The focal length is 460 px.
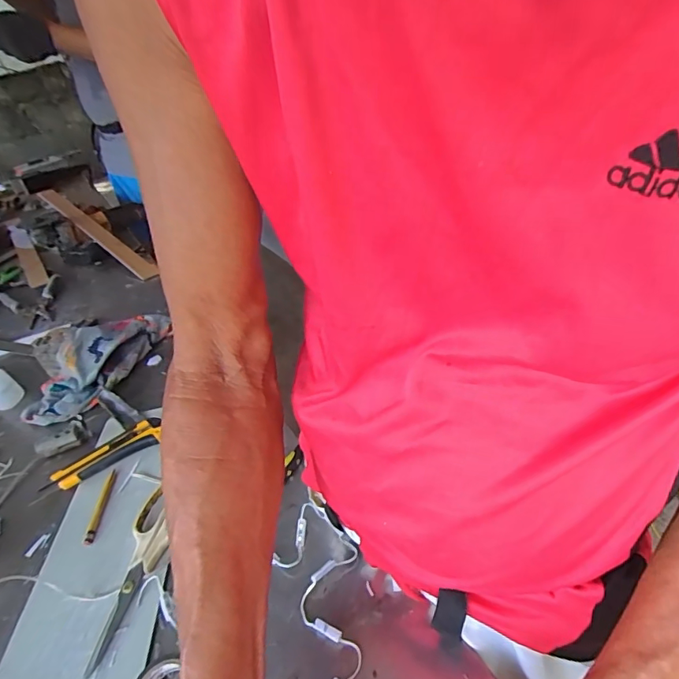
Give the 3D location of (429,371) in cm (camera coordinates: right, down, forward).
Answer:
(5.2, 1.9, 25.5)

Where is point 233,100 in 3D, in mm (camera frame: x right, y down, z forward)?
(-47, -111, 225)

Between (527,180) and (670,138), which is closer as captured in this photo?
(670,138)

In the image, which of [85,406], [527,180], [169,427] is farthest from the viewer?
[85,406]

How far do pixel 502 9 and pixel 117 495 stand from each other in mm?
602

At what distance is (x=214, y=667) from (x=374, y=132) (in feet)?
0.940

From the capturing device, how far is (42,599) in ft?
1.571

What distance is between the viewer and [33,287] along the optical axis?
112.1 cm

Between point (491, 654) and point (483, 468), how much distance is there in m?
0.232

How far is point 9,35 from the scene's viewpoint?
1.305 metres

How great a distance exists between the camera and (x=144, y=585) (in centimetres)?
45.8

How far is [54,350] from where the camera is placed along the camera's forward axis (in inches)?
30.47

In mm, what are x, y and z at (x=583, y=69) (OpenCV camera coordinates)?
(74, -81, 135)

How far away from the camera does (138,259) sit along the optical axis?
1137 mm

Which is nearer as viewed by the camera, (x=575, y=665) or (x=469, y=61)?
(x=469, y=61)

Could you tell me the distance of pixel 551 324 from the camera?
19.1 centimetres

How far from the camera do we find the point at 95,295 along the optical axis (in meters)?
1.047

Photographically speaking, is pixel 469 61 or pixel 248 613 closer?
pixel 469 61

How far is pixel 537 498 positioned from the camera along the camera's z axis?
0.247 metres

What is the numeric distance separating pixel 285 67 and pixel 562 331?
0.155 m

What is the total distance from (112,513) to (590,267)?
56.7 centimetres

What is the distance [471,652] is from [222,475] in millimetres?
255

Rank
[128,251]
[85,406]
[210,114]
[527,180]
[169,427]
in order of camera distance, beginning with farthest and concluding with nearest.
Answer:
[128,251] → [85,406] → [169,427] → [210,114] → [527,180]
